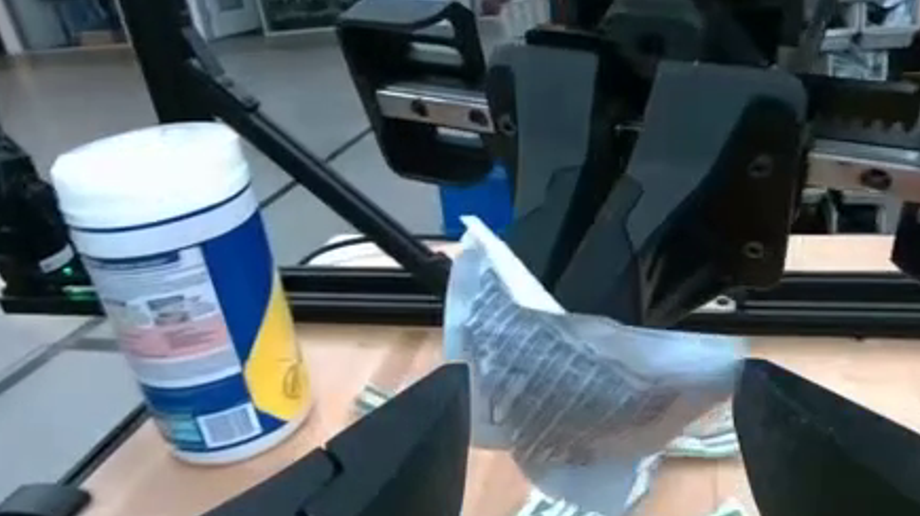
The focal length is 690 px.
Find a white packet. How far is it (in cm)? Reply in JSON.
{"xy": [595, 385], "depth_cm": 11.3}
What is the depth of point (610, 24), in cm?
16.8
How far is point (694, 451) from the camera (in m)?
0.432
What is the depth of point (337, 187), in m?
0.561
